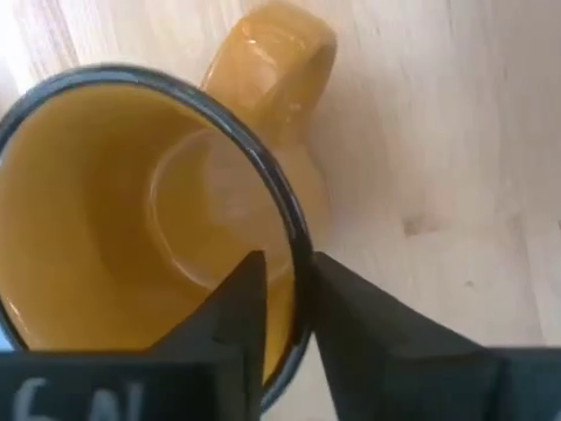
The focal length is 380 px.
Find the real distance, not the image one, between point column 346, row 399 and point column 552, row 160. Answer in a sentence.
As the crow flies, point column 346, row 399 to point column 552, row 160 is 13.7cm.
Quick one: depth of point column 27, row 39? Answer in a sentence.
From the viewpoint of this photo, point column 27, row 39 is 19.5cm away.
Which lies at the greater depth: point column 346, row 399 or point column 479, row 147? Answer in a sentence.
As for point column 346, row 399 and point column 479, row 147, the farther away is point column 479, row 147.
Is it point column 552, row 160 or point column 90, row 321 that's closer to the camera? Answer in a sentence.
When point column 552, row 160 and point column 90, row 321 are compared by distance to the camera, the closer is point column 90, row 321.
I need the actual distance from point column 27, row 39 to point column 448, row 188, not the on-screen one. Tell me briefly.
Straight-line distance, point column 27, row 39 to point column 448, row 188: 22.8cm.
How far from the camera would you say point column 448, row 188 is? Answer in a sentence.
The range from the camera to point column 448, row 188 is 17.0cm.
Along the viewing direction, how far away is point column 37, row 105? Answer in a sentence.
The distance between the lens and point column 37, row 105 is 9.6cm.
